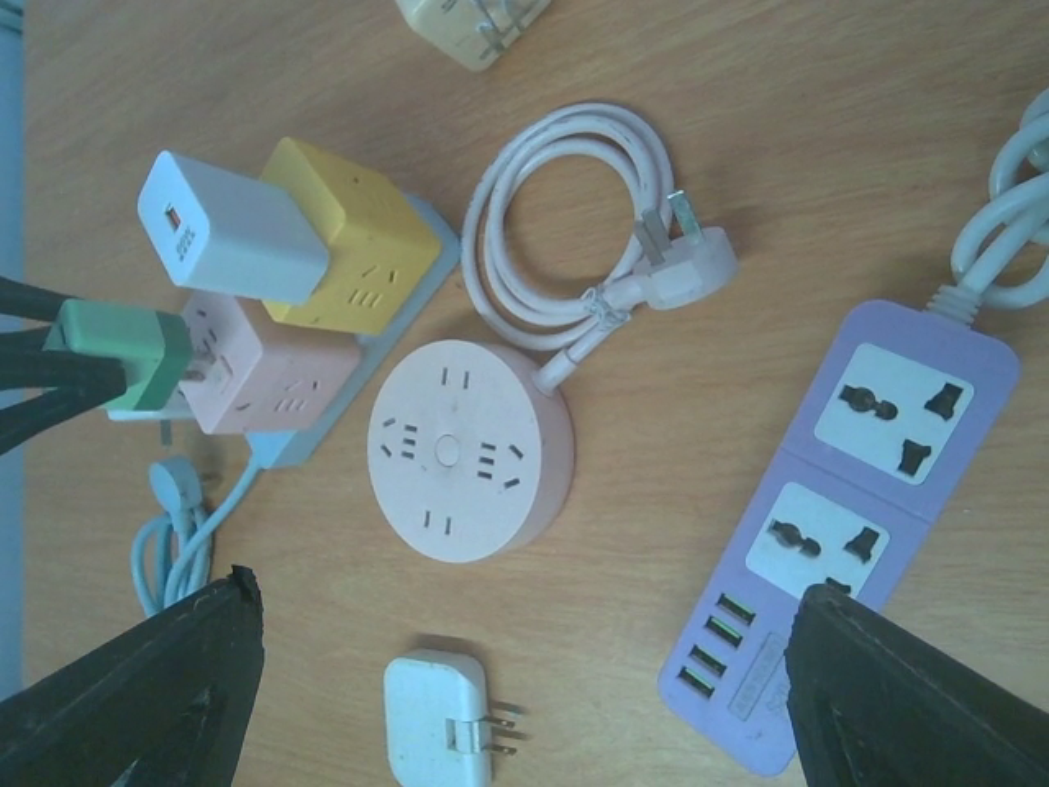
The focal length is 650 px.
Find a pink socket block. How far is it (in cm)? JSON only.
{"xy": [274, 376], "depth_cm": 29.3}
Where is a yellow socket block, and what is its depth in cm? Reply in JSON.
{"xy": [384, 246], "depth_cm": 27.1}
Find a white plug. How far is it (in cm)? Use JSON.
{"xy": [438, 720], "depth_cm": 30.7}
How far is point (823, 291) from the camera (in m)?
0.23
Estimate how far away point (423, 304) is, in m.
0.33
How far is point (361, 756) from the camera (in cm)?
35.6
